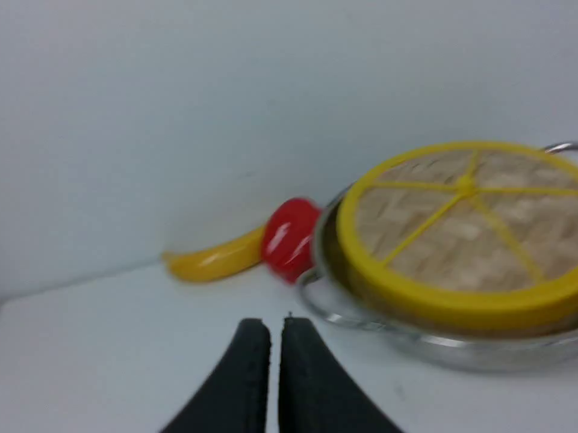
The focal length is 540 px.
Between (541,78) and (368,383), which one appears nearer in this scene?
(368,383)

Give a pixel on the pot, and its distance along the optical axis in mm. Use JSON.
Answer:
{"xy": [477, 355], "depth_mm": 397}

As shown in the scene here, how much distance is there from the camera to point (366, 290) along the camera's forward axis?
0.436 m

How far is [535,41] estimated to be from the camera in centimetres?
57.3

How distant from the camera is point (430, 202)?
0.470 meters

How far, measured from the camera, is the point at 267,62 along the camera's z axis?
1.744ft

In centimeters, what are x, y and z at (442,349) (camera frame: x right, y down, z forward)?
(11.5, 10.1, 41.5)

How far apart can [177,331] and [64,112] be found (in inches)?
9.44

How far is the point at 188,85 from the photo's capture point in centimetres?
52.8

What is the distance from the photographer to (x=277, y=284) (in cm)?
56.8

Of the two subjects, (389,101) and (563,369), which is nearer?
(563,369)

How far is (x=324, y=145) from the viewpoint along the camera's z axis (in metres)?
0.597

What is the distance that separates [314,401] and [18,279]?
2.058 ft

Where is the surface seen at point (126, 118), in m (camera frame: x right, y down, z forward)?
(-0.161, -0.097, 0.534)

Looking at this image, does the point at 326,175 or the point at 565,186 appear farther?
the point at 326,175

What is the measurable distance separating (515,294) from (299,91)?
28.9cm

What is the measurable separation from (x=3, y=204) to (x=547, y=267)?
51.3 centimetres

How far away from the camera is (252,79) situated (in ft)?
1.764
